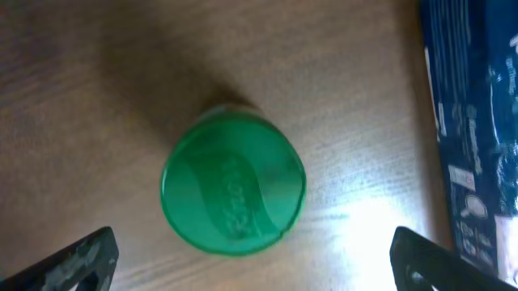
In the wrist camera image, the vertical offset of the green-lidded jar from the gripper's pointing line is 6 mm up.
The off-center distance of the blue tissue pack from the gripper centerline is 123 mm to the right.
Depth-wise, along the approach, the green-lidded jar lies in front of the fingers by 24 mm.
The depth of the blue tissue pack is 150 mm.
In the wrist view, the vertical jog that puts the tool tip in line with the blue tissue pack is 71 mm up.
